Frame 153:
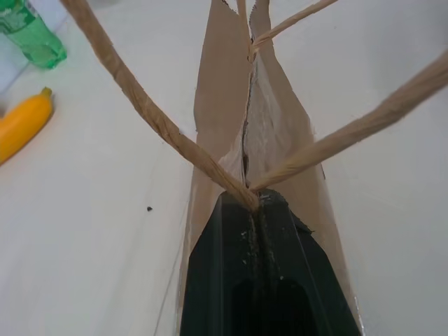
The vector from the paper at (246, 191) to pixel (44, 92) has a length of 43.2 cm.
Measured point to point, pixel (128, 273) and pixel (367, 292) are 18.3 cm apart.
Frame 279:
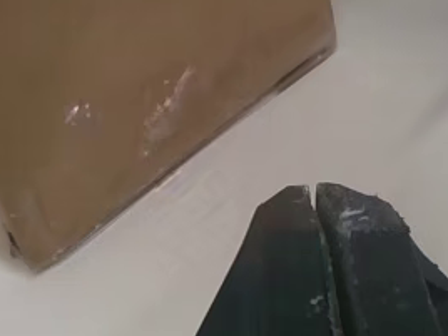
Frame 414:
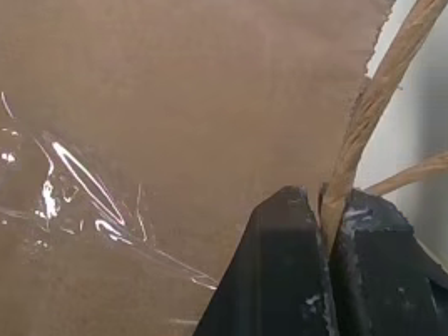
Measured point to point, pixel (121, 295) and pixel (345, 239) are 5.2 cm apart.
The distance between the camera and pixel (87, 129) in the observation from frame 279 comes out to 25.5 cm.
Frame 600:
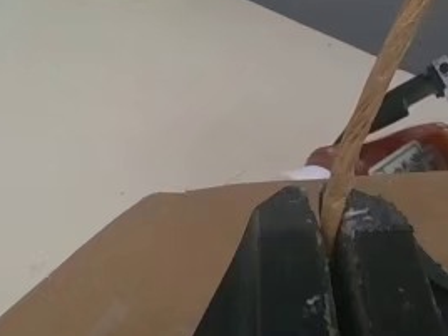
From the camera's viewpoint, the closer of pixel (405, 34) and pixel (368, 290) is pixel (368, 290).
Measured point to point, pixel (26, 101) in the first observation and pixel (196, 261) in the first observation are 43.1 cm apart.
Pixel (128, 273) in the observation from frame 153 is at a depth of 23.3 cm.
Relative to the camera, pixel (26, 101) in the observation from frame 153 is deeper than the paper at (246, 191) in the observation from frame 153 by 30.1 cm.
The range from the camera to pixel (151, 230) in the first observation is 24.8 cm.
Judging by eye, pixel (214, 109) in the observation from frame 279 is 30.2 cm from the camera.
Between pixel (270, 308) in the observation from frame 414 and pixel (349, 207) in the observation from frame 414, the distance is 2.0 cm.
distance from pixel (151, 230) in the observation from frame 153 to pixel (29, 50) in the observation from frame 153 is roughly 40.9 cm
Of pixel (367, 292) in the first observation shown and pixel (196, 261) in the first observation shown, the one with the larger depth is pixel (367, 292) in the first observation shown.
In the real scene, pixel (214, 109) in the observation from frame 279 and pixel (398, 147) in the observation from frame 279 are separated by 8.8 cm, point to point.
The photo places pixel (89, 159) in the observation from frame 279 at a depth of 25.9 cm.
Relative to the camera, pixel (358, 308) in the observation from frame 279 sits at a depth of 6.6 cm.
